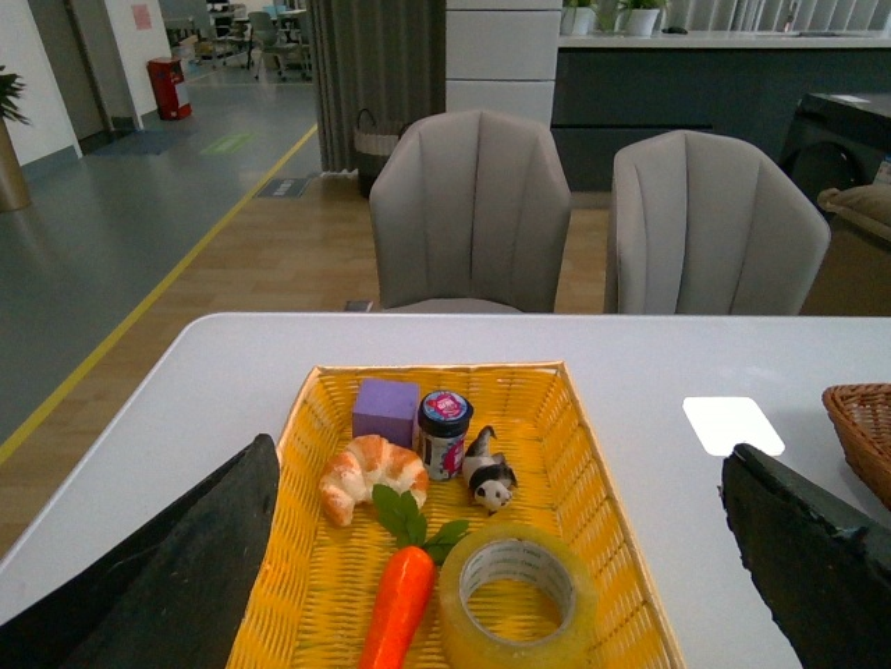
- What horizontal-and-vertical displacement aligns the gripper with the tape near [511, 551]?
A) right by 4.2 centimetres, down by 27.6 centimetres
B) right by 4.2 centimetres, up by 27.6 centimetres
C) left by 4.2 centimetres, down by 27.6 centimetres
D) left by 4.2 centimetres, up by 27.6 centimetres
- A
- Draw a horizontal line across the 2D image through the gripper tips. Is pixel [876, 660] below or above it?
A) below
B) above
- A
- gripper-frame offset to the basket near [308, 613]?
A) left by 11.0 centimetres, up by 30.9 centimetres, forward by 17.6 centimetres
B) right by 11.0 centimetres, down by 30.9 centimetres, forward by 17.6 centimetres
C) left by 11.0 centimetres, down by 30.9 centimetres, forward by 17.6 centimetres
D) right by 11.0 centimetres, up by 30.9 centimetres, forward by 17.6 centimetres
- C
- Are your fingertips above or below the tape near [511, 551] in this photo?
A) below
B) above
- B
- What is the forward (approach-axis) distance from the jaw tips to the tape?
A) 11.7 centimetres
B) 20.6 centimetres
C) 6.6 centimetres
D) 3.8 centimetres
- B
